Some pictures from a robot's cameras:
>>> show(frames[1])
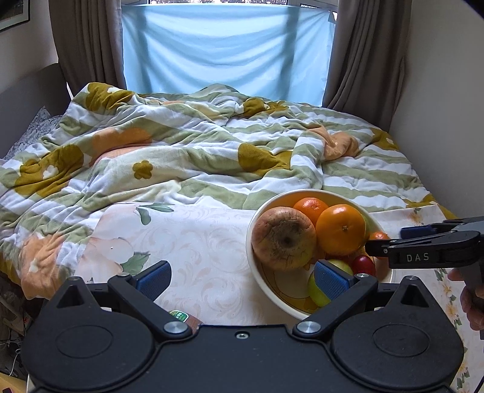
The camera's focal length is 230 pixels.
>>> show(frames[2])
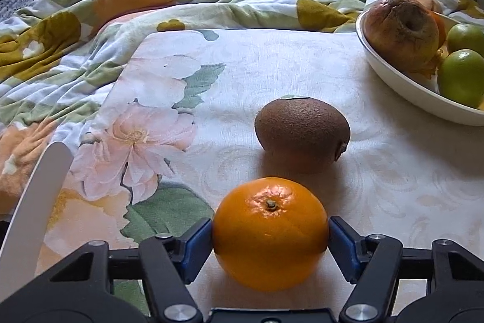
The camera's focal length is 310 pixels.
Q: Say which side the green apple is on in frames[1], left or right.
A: Right
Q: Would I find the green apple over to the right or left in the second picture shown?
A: Right
